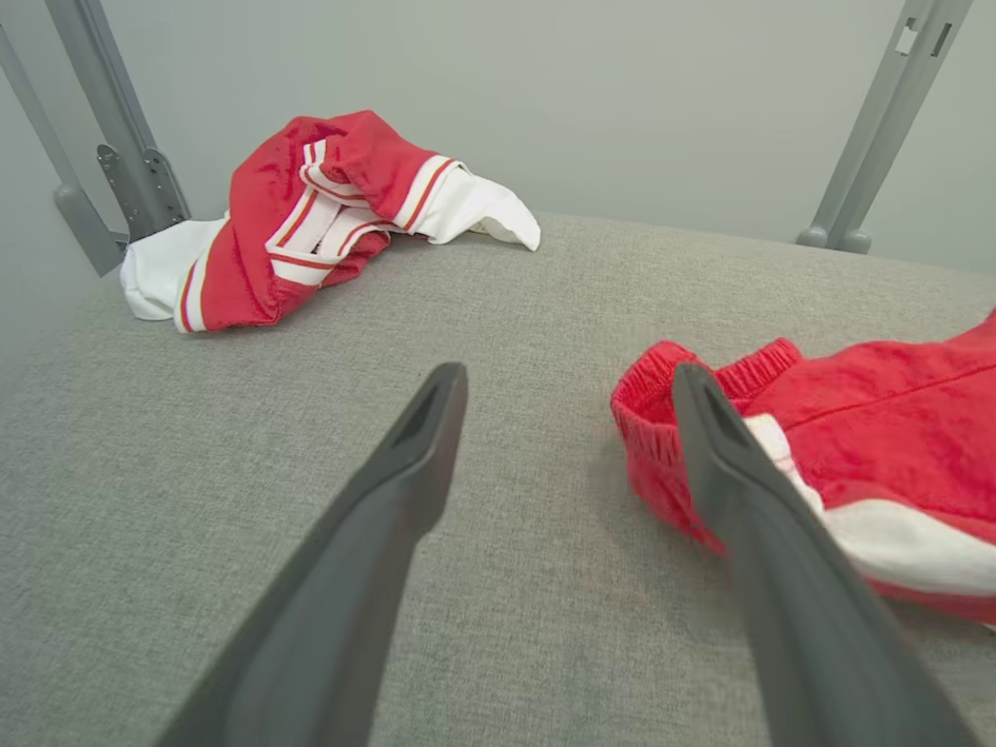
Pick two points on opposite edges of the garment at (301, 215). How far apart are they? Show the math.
True size ≈ 21.3 cm
Endpoints: (122, 265), (466, 169)
Size in the image = √((466 - 122)² + (265 - 169)²) = 357 px
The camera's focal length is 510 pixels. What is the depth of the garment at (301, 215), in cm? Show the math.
Depth = focal length · true size / size in the image = 510 · 21.3 / 357 = 30.4 cm
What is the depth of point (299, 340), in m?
0.267
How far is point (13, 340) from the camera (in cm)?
52.2
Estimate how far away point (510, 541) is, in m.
0.200
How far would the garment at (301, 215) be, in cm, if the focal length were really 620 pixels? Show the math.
Depth = focal length · true size / size in the image = 620 · 21.3 / 357 = 37.0 cm
